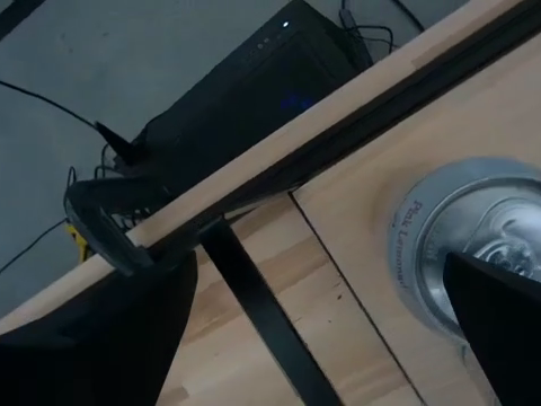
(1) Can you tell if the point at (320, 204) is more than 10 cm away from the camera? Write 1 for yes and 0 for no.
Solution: 1
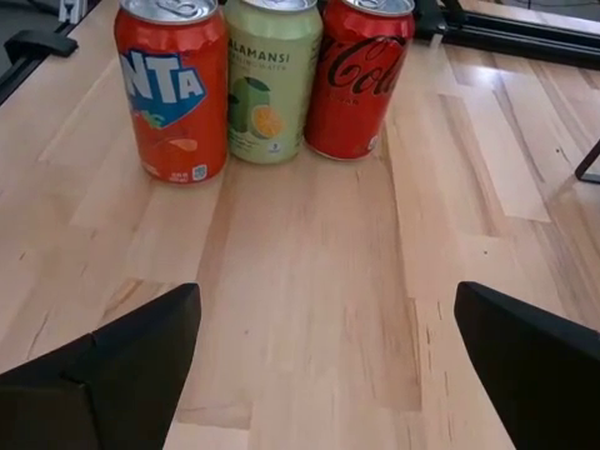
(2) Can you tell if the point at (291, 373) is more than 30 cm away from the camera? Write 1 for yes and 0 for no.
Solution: 0
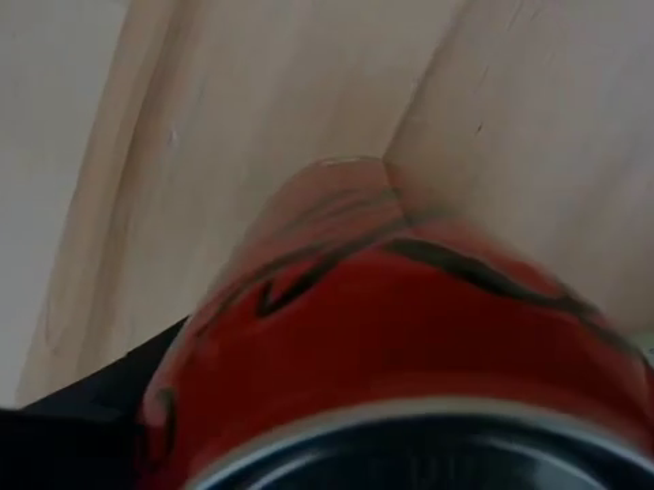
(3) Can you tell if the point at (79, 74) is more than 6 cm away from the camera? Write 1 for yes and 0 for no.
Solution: 1
